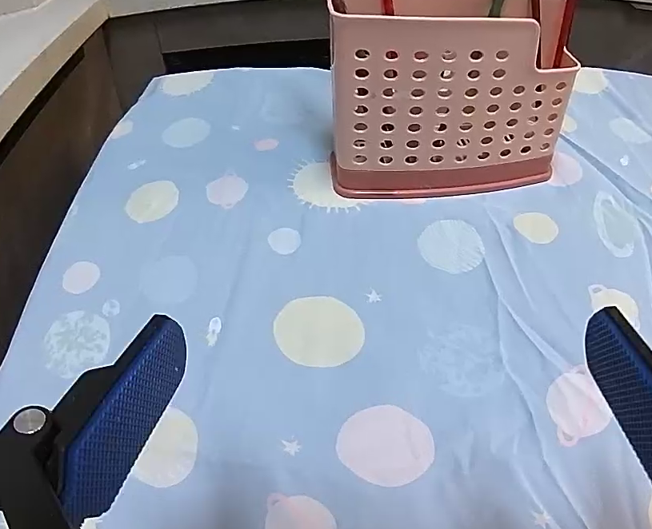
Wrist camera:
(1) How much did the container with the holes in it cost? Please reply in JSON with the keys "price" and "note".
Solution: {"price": null, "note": "The photo doesn't show what the container cost, so I can't tell."}
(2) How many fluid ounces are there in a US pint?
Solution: There are 16 US fluid ounces in a US pint.
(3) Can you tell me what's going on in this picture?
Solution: Two gripper fingers reach over a surface covered with a patterned cloth, with a perforated holder containing a few slender items standing at the back.
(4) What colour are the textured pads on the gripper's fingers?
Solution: Dark blue.
(5) The pink perforated utensil holder located at column 448, row 108 — depth? Reply in plain English.
Solution: Looks like 32.1 cm.
(6) Please tell me the depth of pixel column 558, row 118 as seen from the camera. Reply in plain English.
Solution: Roughly 34.1 cm from the viewpoint.
